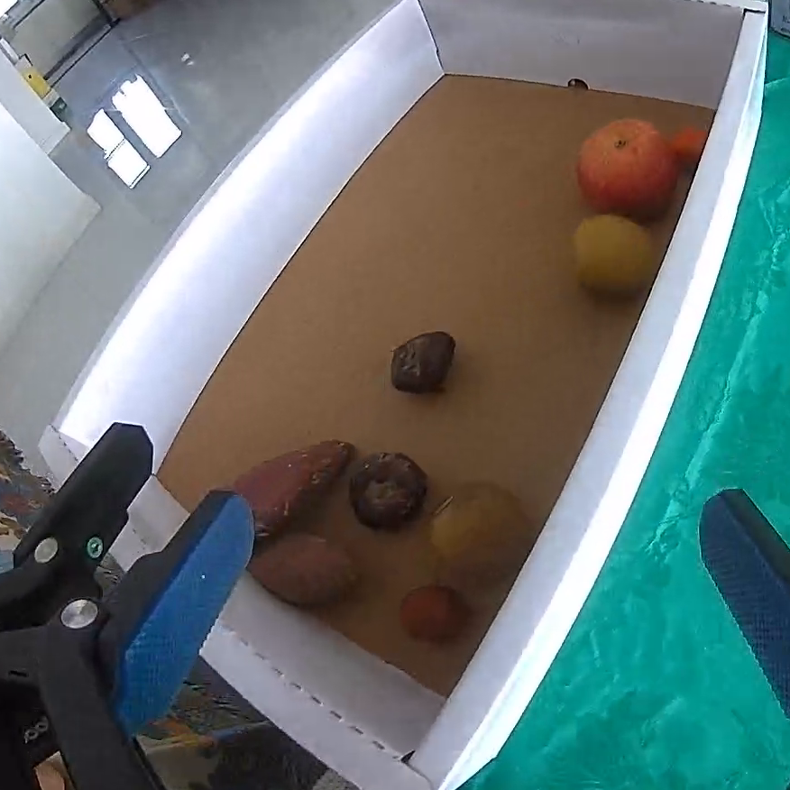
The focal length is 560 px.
Query: Considering the location of the red apple at (624, 163), what displacement along the camera's left/right, up/down and forward/back would the yellow pear at (609, 253) need to reach it? Report lengths in centimetres.
Result: 1.3 cm right, 5.4 cm up, 0.9 cm forward
Query: The spot occupied by the yellow pear at (609, 253) is where the dark round fruit at (425, 359) needs to end up; what move in the camera's left/right, up/down and forward/back directions gets it there? Report lengths in centimetres.
Result: 9.8 cm right, 5.6 cm up, 1.2 cm back
Query: Getting the white-walled box at (722, 187) to the dark round fruit at (425, 359) means moving it which way on screen, right or left?
Result: left
Query: Would the robot find the dark round fruit at (425, 359) too wide for its fingers, which open to 5 cm? True or false?
Result: false
